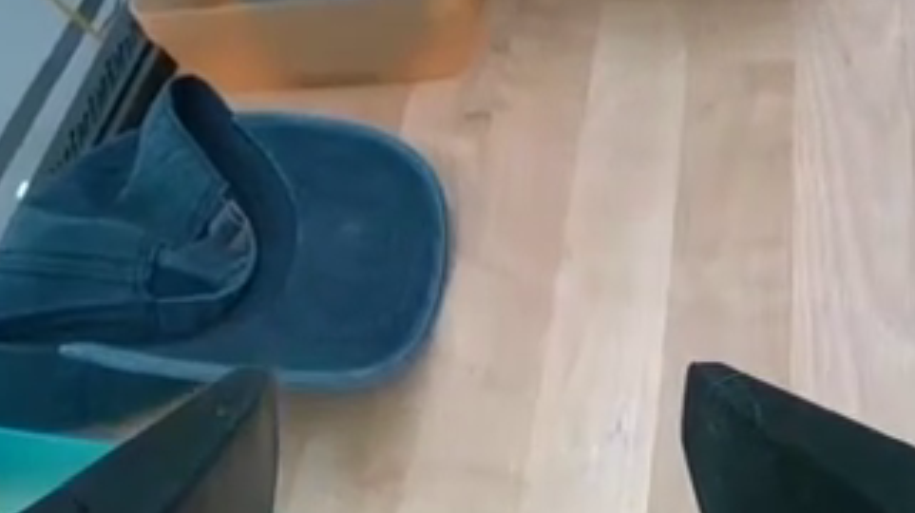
Without moving the gripper, would the stitched brim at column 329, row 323 need to be moved left to get in line with it? -> No.
In which horizontal direction in the image should the gripper be moved to line up with the hat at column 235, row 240? -> Left.
quick one: in the image, would the hat go down or up to get to the stitched brim? -> Down.
